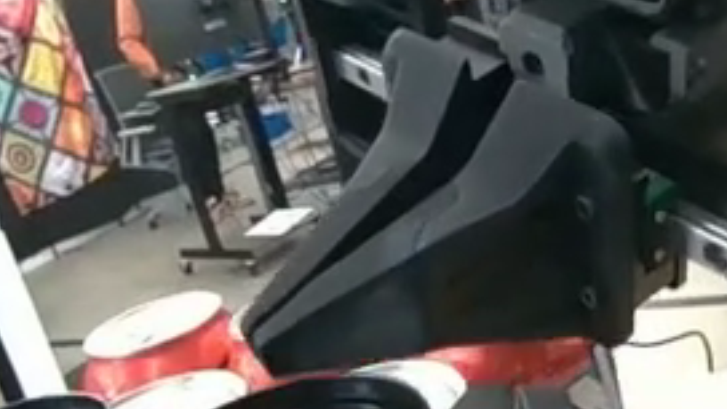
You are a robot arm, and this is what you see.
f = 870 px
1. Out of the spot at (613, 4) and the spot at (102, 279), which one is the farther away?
spot at (102, 279)
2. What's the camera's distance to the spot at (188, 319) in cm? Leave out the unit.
33.5
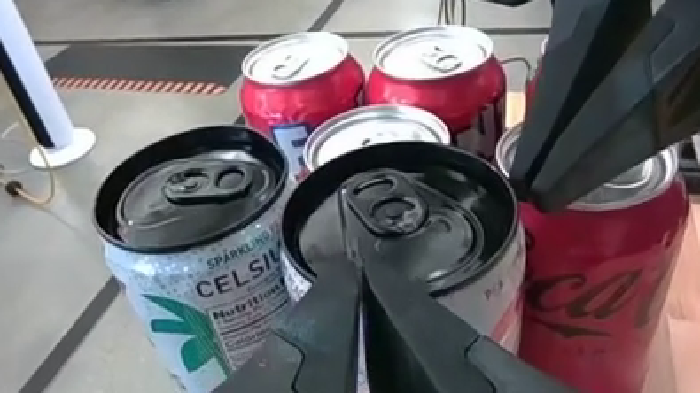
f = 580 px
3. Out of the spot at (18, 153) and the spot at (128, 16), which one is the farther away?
spot at (128, 16)
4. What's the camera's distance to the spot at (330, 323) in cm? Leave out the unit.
7.8
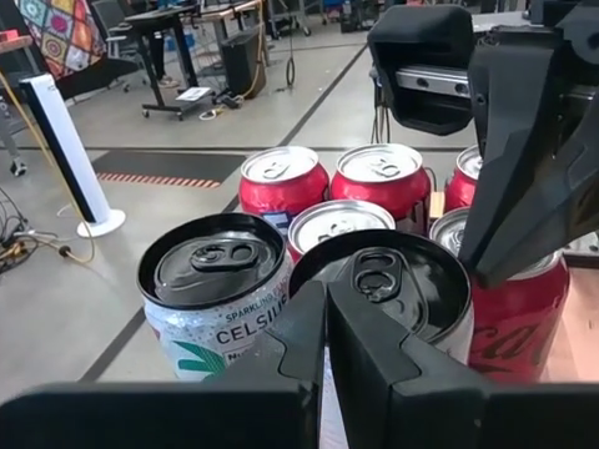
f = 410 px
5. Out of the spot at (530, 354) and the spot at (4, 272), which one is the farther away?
spot at (4, 272)
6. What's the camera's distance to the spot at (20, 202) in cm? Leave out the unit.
290.0
